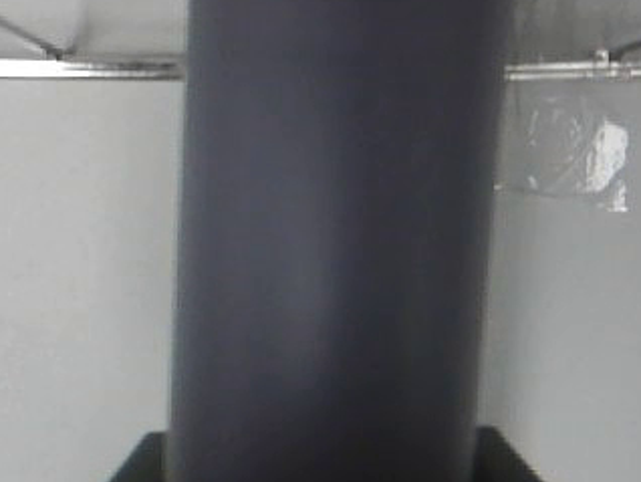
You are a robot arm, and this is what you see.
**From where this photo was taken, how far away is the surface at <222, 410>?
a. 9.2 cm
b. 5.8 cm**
a

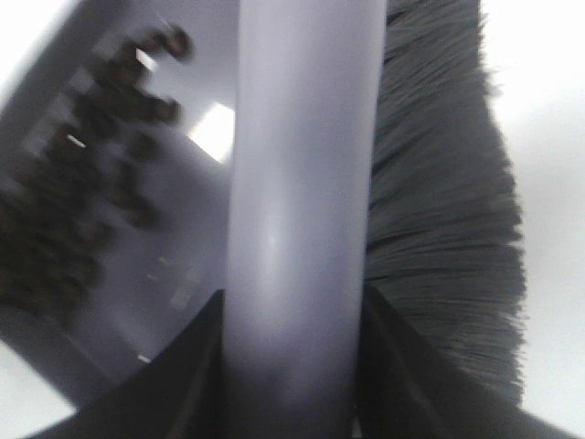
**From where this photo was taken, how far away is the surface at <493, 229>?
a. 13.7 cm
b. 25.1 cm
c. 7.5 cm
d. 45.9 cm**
a

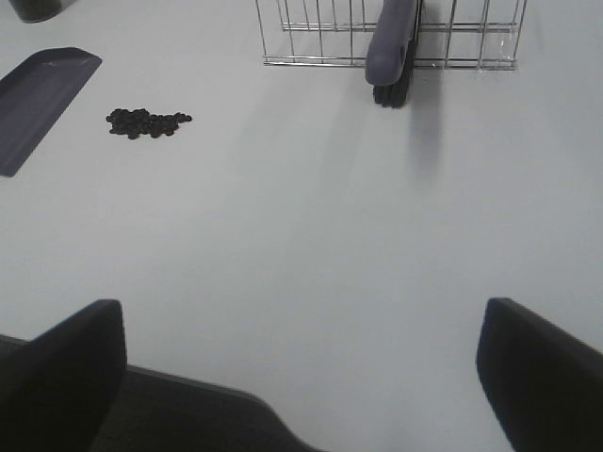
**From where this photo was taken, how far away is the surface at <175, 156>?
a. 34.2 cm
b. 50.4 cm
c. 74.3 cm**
b

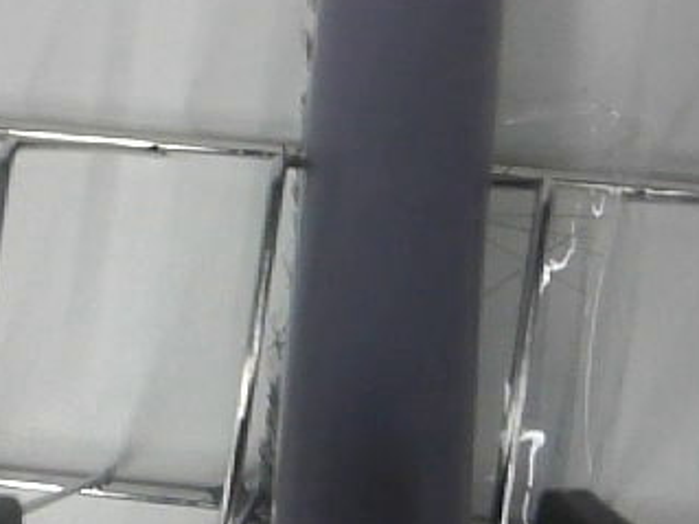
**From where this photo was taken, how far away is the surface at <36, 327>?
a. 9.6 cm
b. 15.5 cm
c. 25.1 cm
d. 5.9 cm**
c

